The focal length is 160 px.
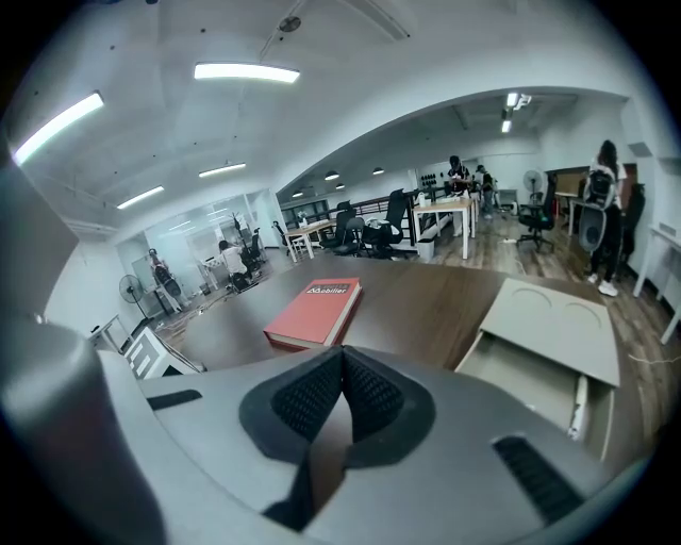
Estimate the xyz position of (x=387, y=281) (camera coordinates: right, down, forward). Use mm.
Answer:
(140, 37, 478)

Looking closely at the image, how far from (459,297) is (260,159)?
19.154 ft

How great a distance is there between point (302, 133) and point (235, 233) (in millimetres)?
3374

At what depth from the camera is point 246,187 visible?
4.206 m

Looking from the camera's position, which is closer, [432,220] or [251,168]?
[432,220]

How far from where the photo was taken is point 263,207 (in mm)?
4852

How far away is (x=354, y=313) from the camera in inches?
14.96

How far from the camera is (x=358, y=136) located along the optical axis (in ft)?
7.354

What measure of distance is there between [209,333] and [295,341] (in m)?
0.381

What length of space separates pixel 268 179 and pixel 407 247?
4729mm

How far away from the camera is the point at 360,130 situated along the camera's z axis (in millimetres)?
2153

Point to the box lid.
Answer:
[555, 325]

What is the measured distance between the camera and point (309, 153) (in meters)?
3.160

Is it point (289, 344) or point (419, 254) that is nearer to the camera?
point (289, 344)

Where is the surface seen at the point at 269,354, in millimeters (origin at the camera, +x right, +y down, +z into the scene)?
(-157, 186, 309)

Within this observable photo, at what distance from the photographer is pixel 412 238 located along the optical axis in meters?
2.492

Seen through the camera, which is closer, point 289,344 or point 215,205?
point 289,344

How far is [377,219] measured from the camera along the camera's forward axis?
2343mm
